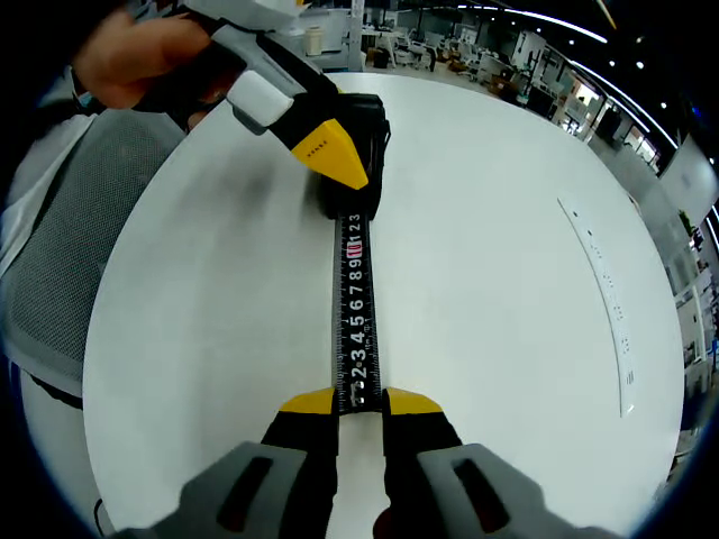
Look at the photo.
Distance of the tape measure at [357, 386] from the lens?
0.113 m

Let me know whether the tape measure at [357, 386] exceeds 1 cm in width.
yes

